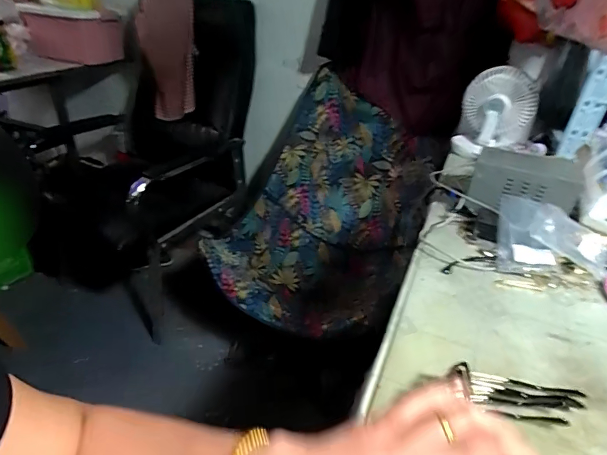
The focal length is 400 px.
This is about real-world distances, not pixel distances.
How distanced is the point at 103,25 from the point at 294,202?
2.820ft

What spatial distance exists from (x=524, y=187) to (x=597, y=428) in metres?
0.385

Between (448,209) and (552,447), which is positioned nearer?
(552,447)

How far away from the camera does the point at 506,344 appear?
1.518ft

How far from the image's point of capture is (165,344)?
1380mm

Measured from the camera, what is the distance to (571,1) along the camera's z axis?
738 mm

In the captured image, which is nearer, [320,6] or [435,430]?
[435,430]

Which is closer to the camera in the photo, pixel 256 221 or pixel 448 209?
pixel 448 209

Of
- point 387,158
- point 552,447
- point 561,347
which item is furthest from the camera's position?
point 387,158

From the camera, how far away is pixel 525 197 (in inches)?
26.02

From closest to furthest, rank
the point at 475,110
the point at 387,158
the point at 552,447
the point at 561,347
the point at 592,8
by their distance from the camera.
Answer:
1. the point at 552,447
2. the point at 561,347
3. the point at 592,8
4. the point at 475,110
5. the point at 387,158

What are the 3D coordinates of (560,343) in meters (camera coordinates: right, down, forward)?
(0.302, 0.136, 0.472)

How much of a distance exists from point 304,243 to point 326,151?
328 millimetres

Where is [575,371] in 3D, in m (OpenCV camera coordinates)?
(0.295, 0.156, 0.435)

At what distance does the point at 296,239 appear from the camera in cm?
133.3

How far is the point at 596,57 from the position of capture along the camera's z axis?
31.43 inches

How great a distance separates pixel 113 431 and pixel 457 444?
9.71 inches

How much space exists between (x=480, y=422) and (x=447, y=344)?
0.225 metres

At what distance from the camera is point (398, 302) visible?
1.687 feet

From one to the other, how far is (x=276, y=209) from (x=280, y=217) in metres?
0.033

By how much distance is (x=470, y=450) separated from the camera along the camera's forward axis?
0.232 m

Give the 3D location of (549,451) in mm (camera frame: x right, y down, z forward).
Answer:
(220, 200, 360)

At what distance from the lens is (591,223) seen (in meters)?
0.616
